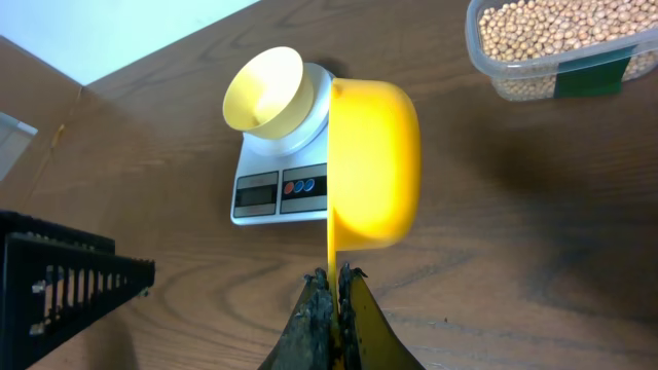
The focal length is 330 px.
> What distance along the pointing axis separates the jaws from the green label? Tell me briefly.
8.5 inches.
> The scoop at (373, 140): how far in front of the fingers, along the direction the hand points? Tell me briefly.
The scoop at (373, 140): 0.9 inches.
> Project the fingertip-to-scale at (280, 185) vector onto the approach axis: how long is it? Tell me briefly.
11.6 inches from the fingertips.
> What's the planar correction from the current tool axis to the green label? Tell me briefly.
Shift it 8.7 inches to the right and 1.3 inches up.
> wrist camera vertical offset from the gripper's centerline to the scoop at (373, 140)
Tell me briefly.
Just 1.6 inches up.
